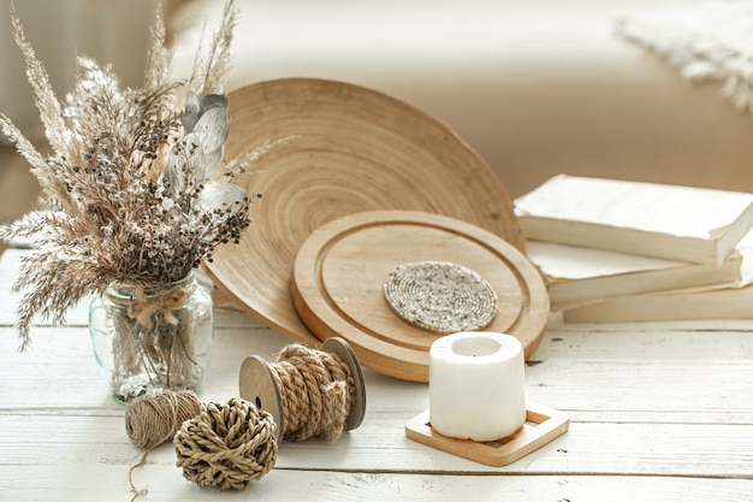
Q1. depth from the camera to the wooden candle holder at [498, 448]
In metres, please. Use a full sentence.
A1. The wooden candle holder at [498, 448] has a depth from the camera of 1.22 m.

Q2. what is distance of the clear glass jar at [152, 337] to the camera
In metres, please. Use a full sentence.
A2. Relative to the camera, the clear glass jar at [152, 337] sits at a depth of 1.28 m.

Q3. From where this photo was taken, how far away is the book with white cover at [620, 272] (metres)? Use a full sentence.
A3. The z-distance from the camera to the book with white cover at [620, 272] is 1.47 m.

